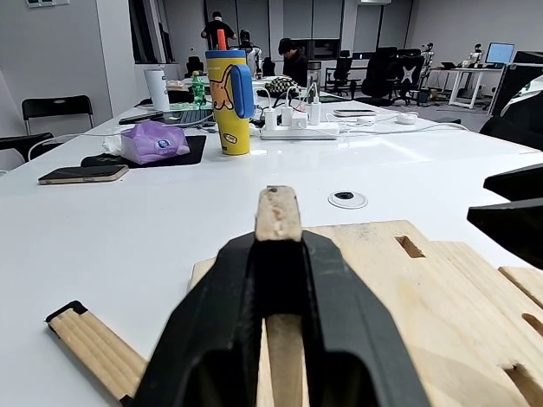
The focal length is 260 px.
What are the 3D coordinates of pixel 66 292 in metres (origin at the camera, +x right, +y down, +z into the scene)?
(-0.187, 0.081, 0.240)

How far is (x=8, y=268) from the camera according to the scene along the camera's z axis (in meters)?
0.28

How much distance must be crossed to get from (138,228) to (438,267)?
1.093 feet

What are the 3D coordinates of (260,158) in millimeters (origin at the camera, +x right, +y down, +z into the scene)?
(-24, -98, 576)

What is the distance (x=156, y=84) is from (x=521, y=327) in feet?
4.58

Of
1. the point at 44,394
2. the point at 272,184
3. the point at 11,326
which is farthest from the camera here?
the point at 272,184

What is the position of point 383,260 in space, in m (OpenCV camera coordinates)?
(0.097, 0.050, 0.224)

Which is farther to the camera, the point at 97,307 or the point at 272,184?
the point at 272,184

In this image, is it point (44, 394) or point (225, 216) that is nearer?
point (44, 394)

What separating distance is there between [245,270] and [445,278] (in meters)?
0.20

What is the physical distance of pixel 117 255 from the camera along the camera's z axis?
28.6 centimetres

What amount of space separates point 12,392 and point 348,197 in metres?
0.38

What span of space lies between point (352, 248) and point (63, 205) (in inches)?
16.76

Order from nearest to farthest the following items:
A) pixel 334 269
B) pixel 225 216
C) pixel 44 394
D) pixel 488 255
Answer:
pixel 334 269 < pixel 44 394 < pixel 488 255 < pixel 225 216

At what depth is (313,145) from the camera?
2.133ft

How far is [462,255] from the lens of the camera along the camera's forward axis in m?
0.23

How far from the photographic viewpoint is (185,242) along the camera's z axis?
0.30 m

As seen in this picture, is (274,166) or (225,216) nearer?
(225,216)

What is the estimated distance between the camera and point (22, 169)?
1.909 feet

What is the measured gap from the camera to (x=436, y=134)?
67.4 centimetres

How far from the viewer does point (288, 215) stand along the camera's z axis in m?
0.08

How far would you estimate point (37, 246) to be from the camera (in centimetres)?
31.0
